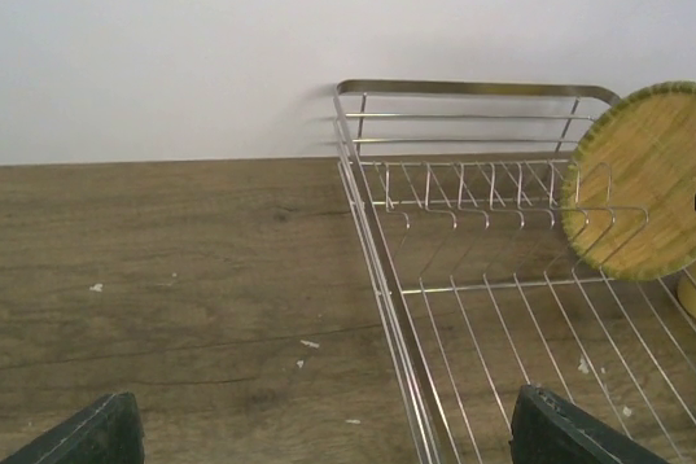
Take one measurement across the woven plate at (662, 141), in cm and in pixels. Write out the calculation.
True span ≈ 17.6 cm
Opposite edges: (632, 279), (658, 84)
Span in pixels = √((658 − 632)² + (279 − 84)²) = 197 px
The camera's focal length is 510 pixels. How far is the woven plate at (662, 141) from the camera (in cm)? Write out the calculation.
Depth = focal length × true span ÷ span in pixels = 510 × 17.6 ÷ 197 = 45.6 cm
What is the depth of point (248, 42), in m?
0.46
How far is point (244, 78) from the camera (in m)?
0.48
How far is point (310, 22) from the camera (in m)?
0.45
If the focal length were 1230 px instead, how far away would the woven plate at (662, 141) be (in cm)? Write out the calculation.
Depth = focal length × true span ÷ span in pixels = 1230 × 17.6 ÷ 197 = 109.9 cm
